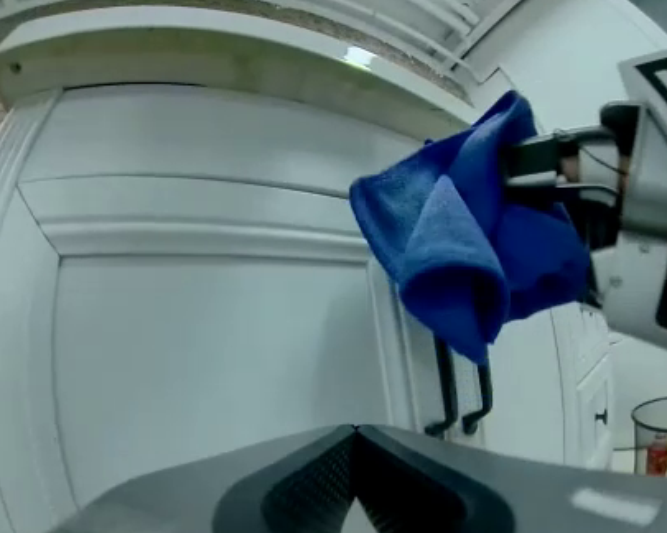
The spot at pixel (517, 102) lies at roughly 4.5 in from the camera.
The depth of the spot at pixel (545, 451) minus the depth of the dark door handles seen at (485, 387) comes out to 1.8 in.
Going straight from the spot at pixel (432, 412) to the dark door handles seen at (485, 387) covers 1.6 in.
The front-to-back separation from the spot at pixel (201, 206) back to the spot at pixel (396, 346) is 0.8 in.
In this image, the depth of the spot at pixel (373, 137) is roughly 8.4 in.
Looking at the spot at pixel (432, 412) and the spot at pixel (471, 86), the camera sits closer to the spot at pixel (432, 412).
